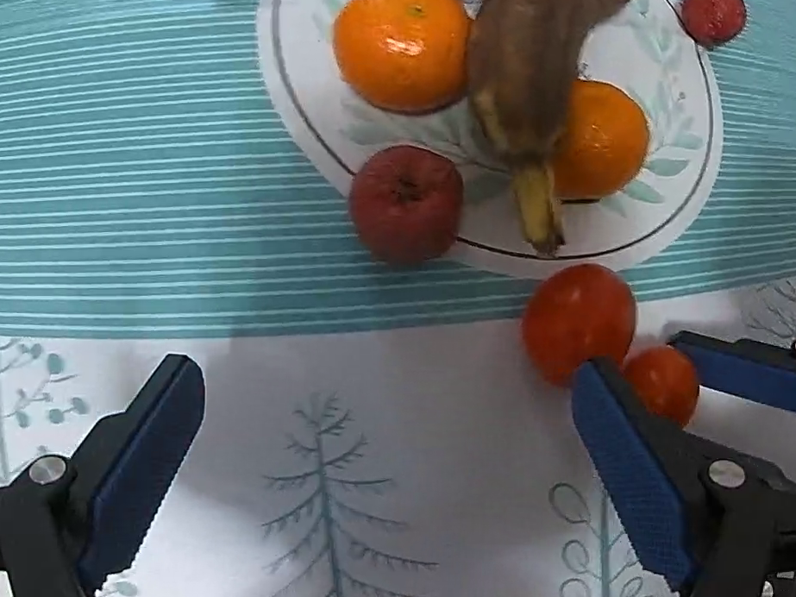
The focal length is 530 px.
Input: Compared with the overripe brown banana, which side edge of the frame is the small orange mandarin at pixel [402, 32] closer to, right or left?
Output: Left
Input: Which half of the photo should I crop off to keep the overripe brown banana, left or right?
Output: Left
